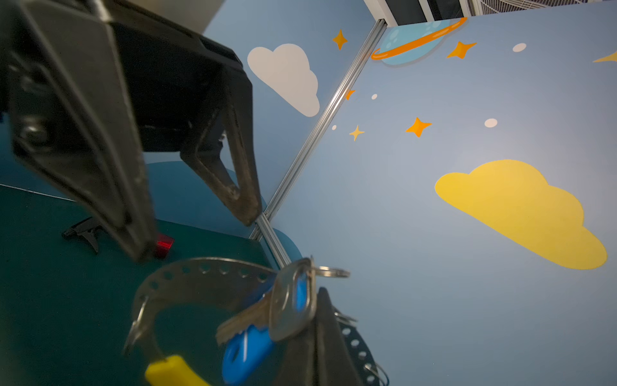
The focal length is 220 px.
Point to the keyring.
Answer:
(200, 271)

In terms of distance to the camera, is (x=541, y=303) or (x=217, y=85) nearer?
(x=217, y=85)

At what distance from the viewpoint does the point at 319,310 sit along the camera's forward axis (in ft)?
0.253

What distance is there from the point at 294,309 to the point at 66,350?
1.488 ft

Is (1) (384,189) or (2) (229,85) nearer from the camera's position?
(2) (229,85)

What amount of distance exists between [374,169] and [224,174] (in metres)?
0.561

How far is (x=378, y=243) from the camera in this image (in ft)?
1.850

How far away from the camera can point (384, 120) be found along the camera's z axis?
2.247ft

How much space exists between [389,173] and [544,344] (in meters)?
0.397

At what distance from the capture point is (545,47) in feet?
1.471

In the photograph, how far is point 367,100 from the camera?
0.769 m

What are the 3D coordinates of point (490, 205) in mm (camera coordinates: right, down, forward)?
(355, 52, 423)

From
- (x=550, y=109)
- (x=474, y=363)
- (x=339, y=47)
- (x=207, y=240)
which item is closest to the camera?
(x=474, y=363)

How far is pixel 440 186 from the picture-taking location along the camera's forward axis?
19.74 inches

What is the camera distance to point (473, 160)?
47.1cm

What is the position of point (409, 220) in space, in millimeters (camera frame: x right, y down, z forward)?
(242, 100, 527)

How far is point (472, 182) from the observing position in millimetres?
457

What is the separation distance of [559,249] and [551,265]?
0.028 metres
